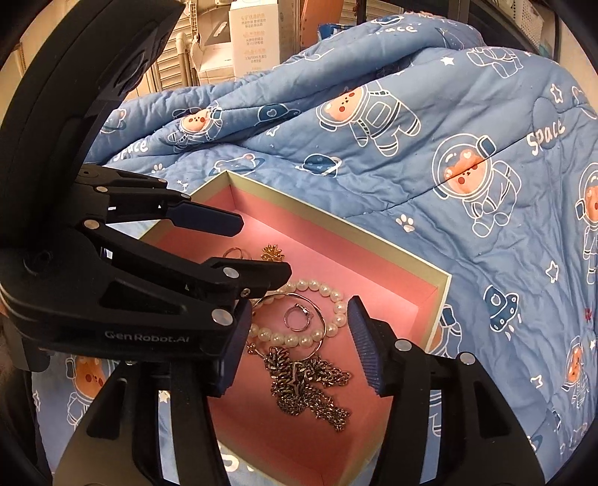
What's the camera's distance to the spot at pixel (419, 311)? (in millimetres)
Looks like 154 mm.

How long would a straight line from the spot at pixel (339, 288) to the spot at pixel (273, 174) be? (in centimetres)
15.4 cm

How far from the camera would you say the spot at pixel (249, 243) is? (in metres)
Roughly 0.201 m.

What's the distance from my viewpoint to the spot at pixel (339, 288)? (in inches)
Estimated at 6.8 in.

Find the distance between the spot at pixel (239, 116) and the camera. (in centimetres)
It's about 25.7 cm away.

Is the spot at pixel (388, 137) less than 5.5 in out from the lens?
no

